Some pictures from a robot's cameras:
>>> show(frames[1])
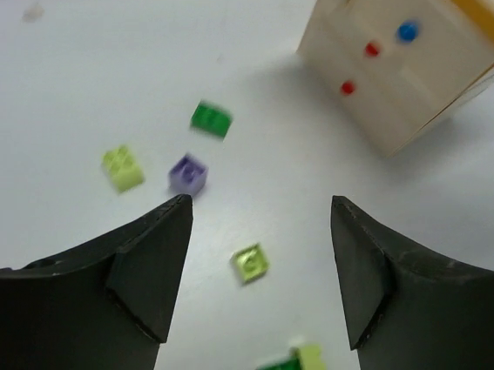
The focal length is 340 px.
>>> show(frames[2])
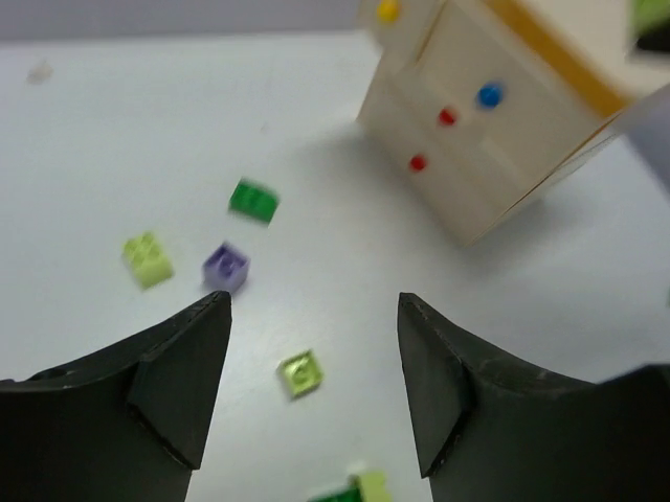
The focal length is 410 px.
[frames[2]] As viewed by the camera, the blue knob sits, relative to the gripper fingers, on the right.
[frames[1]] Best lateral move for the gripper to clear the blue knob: left.
